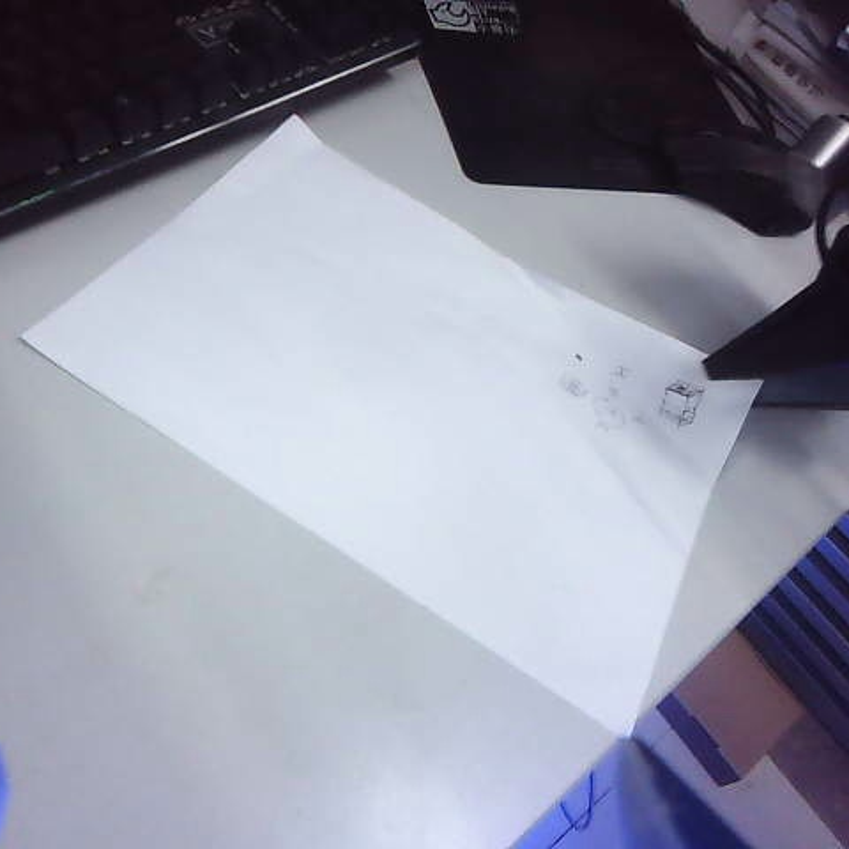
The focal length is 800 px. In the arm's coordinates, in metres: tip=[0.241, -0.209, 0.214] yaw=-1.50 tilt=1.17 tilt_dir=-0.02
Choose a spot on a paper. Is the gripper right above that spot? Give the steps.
Paper: at (512, 450)
Going straight down, the gripper lands: below the image
Error right in the image ≈ 0.110 m
Error up in the image ≈ 0.195 m
Image right, in the arm's axes = (cos(yaw), sin(yaw)) = (cos(-1.50), sin(-1.50)) = (0.071, -0.997)
Image up, in the arm's axes = (-sin(yaw), cos(yaw)) = (0.997, 0.071)
Move = error right × image right + error up × image up = 0.110 × (0.071, -0.997) + 0.195 × (0.997, 0.071) = (0.202, -0.096) m
New position = tip + move = (0.241, -0.209) + (0.202, -0.096) = (0.443, -0.305) m
Distance to move = √(0.202² + (-0.096)²) = 0.224 m
Lined up (within 0.02 m)? 0.224 ≥ 0.02, so no
